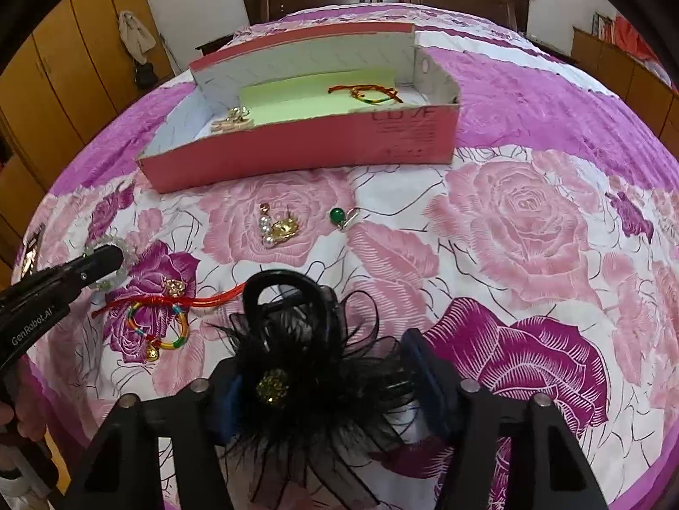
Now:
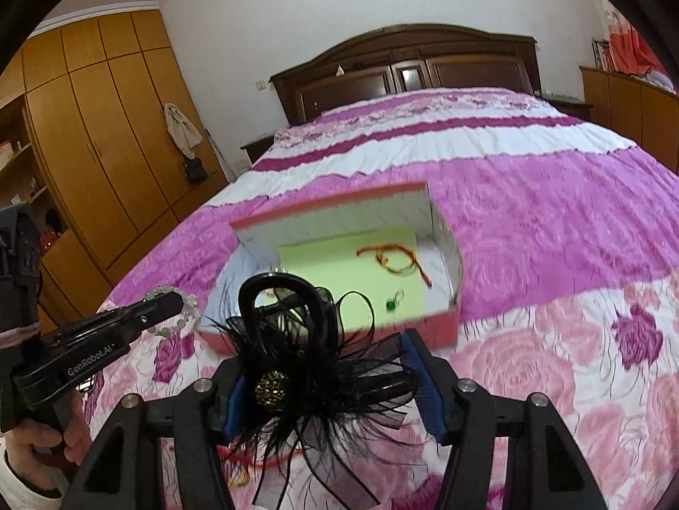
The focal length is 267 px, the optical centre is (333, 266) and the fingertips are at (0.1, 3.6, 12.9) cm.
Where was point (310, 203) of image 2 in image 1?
[286, 35]
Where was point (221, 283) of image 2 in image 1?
[172, 120]
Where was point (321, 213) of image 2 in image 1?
[296, 46]
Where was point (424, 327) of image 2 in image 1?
[421, 121]
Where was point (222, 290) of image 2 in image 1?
[172, 128]
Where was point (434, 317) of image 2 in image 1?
[434, 107]
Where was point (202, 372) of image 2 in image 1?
[140, 219]
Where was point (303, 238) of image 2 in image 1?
[269, 77]
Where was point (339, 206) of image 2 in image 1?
[317, 38]
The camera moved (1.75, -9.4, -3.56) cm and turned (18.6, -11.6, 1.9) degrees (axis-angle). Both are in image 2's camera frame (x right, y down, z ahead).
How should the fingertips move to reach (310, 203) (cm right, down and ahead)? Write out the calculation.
Same point in image 1: (286, 35)
Lens distortion: too large to triangulate
Estimated depth ≈ 31.6 cm
Right of the camera = (x - centre x) × depth / focal length = (310 - 333) × 31.6 / 267 = -2.7 cm
Down from the camera = (y - centre y) × depth / focal length = (203 - 266) × 31.6 / 267 = -7.5 cm
From the fingertips = (right, down, depth) - fingertips = (-2.7, -7.5, 31.6) - (0.1, 3.6, 12.9) = (-2.8, -11.1, 18.7) cm
Is that point where the fingertips would close? no
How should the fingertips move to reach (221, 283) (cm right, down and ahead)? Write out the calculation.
Same point in image 1: (172, 120)
Lens distortion: too large to triangulate
Estimated depth ≈ 32.7 cm
Right of the camera ≈ -14.6 cm
Down from the camera ≈ 2.2 cm
From the fingertips = (right, down, depth) - fingertips = (-14.6, 2.2, 32.7) - (0.1, 3.6, 12.9) = (-14.7, -1.4, 19.8) cm
Is that point where the fingertips would close? no
